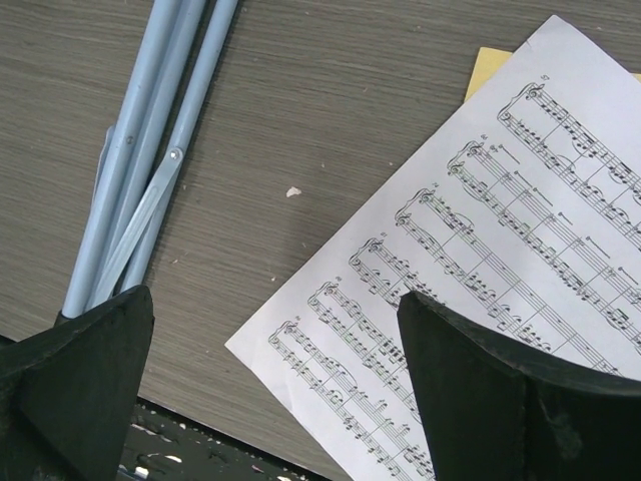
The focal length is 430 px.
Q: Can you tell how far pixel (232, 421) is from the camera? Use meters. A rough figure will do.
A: 0.32 m
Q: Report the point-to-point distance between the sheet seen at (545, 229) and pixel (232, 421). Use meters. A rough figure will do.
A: 0.25 m
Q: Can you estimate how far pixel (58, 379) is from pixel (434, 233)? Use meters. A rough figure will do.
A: 0.24 m
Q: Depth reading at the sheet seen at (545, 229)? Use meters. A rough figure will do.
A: 0.27 m
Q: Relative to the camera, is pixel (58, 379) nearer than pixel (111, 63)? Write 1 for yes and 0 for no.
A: 1
